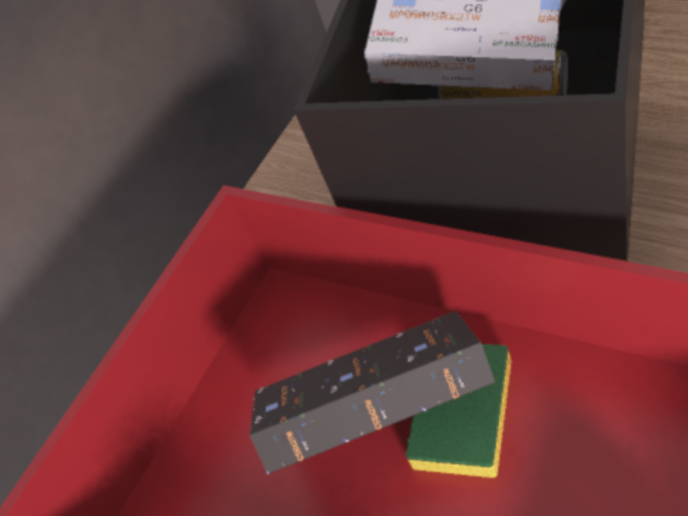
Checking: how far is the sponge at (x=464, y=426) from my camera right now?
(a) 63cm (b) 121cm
a

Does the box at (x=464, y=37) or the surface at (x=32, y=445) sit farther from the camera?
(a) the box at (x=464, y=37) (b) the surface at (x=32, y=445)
b

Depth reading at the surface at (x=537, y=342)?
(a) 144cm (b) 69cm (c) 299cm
b

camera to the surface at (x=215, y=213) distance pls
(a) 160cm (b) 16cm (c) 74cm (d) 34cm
c

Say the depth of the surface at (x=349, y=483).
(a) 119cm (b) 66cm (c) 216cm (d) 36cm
b

